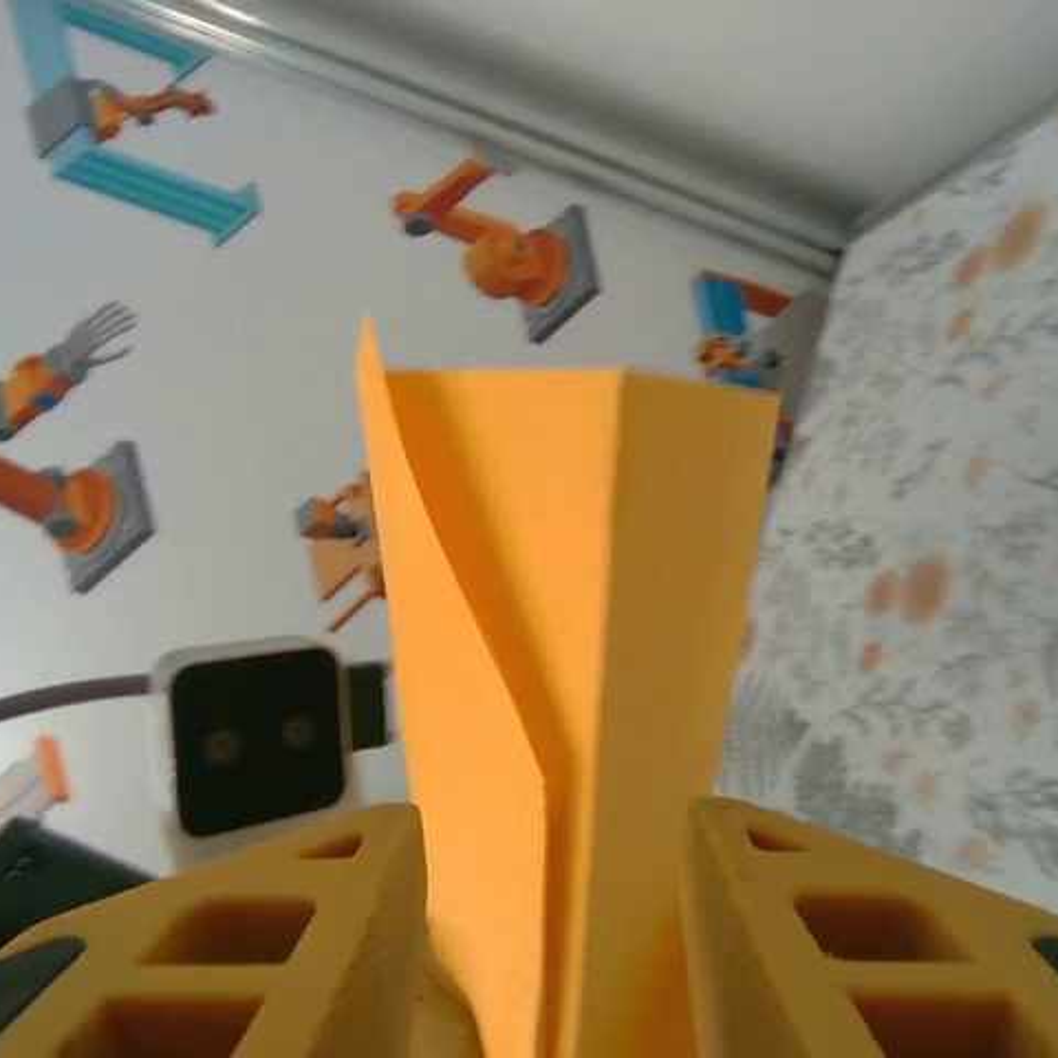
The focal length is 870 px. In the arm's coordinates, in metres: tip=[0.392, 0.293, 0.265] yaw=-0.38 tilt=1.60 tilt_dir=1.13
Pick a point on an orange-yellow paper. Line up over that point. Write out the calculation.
Orange-yellow paper: pixel (569, 512)
Going straight down, the gripper lands: right of the picture
Offset right in the picture ~ 0.024 m, ignoring height (the point only appears left of the landing spot because of the viewpoint)
Offset up in the picture ~ 0.035 m
Picture right, in the arm's axes = (cos(yaw), sin(yaw)) = (cos(-0.38), sin(-0.38)) = (0.929, -0.371)
Picture up, in the arm's axes = (-sin(yaw), cos(yaw)) = (0.371, 0.929)
Move = offset right * picture right + offset up * picture up = 0.024 * (0.929, -0.371) + 0.035 * (0.371, 0.929) = (0.035, 0.024) m
Target = tip + move = (0.392, 0.293) + (0.035, 0.024) = (0.427, 0.317) m
Distance to move = sqrt(0.035**2 + 0.024**2) = 0.042 m
Lined up to begin with (within 0.02 m)? 0.042 >= 0.02, so no
